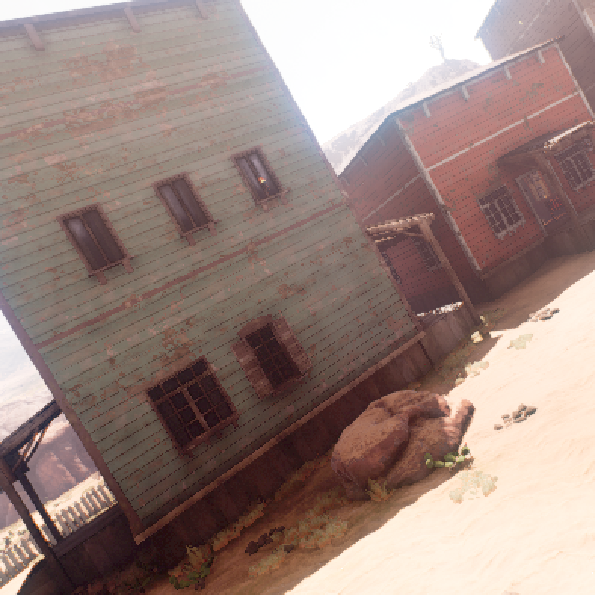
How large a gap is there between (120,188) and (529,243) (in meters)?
13.3

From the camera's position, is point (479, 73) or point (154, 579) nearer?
point (154, 579)

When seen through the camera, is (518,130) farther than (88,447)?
Yes

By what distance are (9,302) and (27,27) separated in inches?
226

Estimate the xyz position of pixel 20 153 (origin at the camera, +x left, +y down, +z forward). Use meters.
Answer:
(5.43, -2.85, 10.18)

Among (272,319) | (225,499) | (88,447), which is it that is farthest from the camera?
(272,319)

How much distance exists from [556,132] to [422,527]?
1559 centimetres

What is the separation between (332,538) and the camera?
6464mm

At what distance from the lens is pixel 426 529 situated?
5308mm

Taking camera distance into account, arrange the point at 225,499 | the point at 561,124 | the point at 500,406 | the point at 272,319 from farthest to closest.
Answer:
the point at 561,124 > the point at 272,319 > the point at 225,499 > the point at 500,406

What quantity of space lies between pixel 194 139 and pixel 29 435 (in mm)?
8372

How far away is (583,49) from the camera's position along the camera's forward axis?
19068 millimetres

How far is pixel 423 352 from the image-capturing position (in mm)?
12773

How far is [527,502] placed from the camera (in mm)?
4707

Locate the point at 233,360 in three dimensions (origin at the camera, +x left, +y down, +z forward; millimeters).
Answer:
(1366, 1386, 10764)

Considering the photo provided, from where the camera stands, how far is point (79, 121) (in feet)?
35.2

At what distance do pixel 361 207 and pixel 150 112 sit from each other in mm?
11354

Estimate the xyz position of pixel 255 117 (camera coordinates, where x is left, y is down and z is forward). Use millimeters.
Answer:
(988, -4501, 12308)

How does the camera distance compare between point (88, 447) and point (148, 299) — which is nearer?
point (88, 447)

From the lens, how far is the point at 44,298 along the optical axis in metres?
9.75

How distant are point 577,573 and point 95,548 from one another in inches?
450

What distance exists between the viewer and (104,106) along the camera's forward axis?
11.0 meters

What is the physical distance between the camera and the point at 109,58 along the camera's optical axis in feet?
37.0
